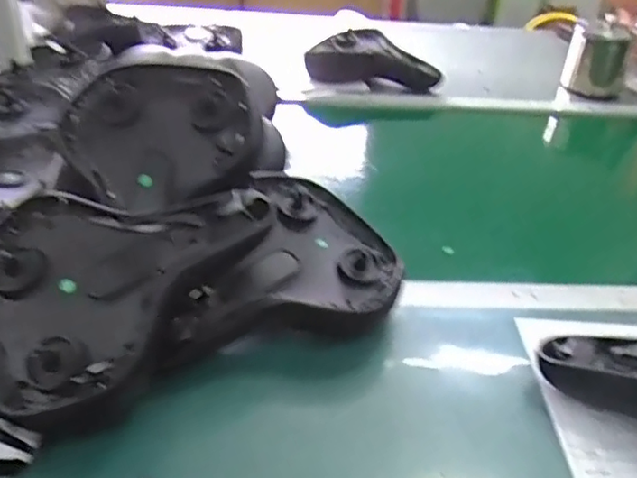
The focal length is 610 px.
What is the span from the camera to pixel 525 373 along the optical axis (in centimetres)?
52.8

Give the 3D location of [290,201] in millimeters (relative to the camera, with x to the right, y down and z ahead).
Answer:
(-27, -37, 607)

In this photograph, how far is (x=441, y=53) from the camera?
148.7 cm

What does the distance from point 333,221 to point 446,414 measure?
0.223m

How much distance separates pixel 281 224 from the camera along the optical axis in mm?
597

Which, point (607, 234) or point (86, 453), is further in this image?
point (607, 234)

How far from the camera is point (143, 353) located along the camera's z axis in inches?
17.14

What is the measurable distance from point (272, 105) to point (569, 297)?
528 millimetres

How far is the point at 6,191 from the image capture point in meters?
0.665

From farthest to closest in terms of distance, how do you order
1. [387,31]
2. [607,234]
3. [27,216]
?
1. [387,31]
2. [607,234]
3. [27,216]

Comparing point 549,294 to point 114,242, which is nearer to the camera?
point 114,242

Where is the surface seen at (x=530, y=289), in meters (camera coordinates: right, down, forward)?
(0.222, 0.054, 0.643)

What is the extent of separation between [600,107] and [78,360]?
1.053 m

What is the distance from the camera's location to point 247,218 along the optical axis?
20.13 inches

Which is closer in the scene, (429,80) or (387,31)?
(429,80)

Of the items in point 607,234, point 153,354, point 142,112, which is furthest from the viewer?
point 607,234

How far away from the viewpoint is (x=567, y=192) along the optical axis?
128.7cm

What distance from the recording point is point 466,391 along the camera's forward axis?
1.643ft

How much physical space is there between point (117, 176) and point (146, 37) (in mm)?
676

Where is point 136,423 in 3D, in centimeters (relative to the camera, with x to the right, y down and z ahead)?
(-14.4, 14.6, 48.3)

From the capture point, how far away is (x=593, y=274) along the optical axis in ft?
4.343

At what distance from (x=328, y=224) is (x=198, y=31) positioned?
0.768 meters

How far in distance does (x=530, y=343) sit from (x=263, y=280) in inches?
10.32
